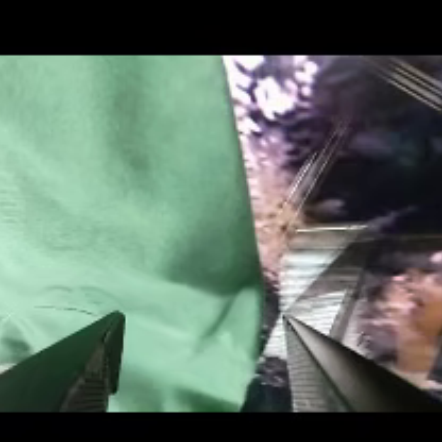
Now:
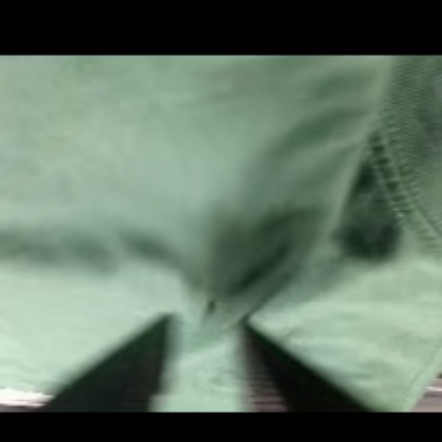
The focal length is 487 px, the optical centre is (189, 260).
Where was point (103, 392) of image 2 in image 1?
on the gripper
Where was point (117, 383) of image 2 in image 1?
on the gripper
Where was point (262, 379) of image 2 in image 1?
on the gripper
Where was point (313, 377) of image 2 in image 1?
on the gripper
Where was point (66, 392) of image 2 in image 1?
on the gripper
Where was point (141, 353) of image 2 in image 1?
on the gripper
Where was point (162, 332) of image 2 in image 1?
on the gripper
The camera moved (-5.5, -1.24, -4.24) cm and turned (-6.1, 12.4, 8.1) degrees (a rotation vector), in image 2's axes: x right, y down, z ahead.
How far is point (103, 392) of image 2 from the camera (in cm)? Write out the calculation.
Match in image 1: it moves with the camera, so can't triangulate
Depth ≈ 10.5 cm
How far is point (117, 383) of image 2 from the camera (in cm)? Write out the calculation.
Match in image 1: it moves with the camera, so can't triangulate
Depth ≈ 10.9 cm
